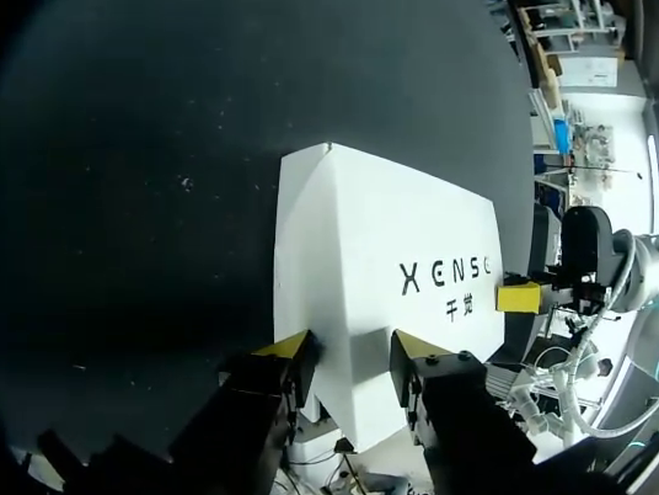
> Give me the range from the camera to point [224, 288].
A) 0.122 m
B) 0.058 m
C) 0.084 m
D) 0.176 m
A)
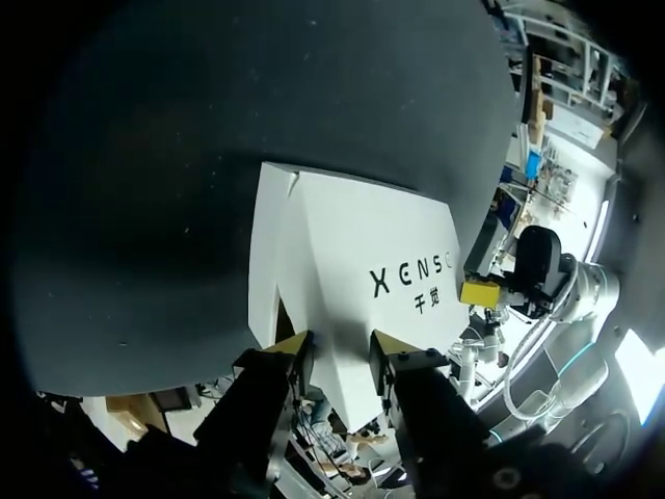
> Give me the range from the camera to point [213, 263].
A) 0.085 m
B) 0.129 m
B)
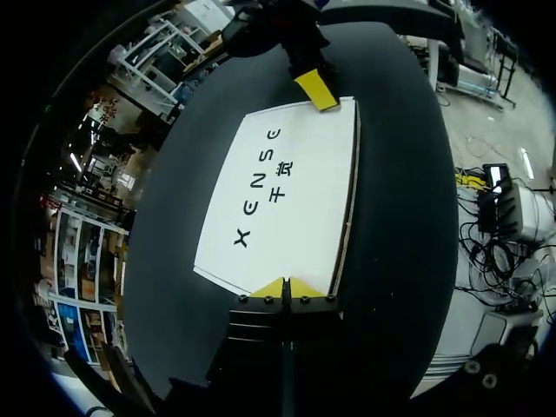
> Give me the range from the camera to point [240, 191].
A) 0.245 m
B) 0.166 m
B)
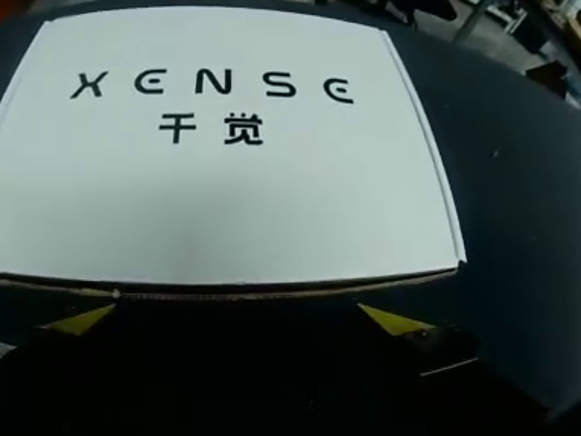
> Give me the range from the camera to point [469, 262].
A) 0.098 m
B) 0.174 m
B)
